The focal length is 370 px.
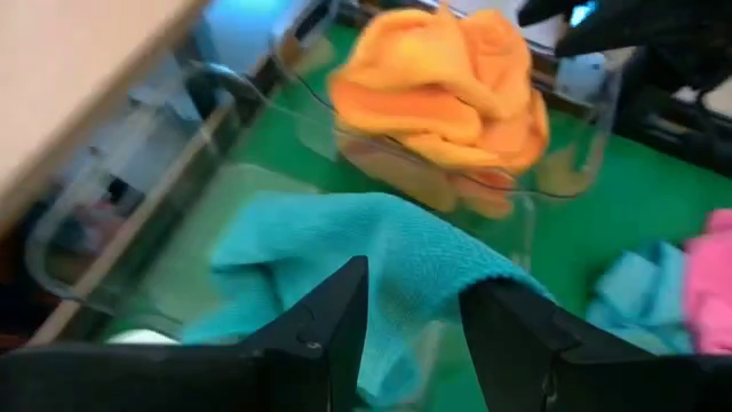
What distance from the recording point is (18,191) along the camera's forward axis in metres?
0.29

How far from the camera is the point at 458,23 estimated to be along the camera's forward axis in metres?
0.29

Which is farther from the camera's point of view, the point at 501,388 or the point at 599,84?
the point at 599,84

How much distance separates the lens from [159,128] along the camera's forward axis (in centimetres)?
32.8

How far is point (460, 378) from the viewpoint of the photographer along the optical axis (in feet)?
0.93

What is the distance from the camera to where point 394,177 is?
328mm

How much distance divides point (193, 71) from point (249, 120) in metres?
0.07

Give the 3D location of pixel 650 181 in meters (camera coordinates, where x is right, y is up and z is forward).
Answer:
(0.300, 0.030, 0.392)

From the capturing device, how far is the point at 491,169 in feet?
0.86

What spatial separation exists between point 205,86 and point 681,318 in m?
0.46

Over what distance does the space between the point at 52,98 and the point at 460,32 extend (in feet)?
1.17

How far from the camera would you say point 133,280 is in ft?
0.92

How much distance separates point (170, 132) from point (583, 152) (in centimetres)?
41.5

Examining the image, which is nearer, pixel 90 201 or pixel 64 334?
pixel 64 334

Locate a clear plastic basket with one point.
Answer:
(389,174)

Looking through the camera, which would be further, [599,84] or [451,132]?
[599,84]

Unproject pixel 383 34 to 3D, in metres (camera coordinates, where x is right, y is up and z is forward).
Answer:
(0.010, 0.128, 0.270)

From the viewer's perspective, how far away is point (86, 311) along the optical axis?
262 millimetres
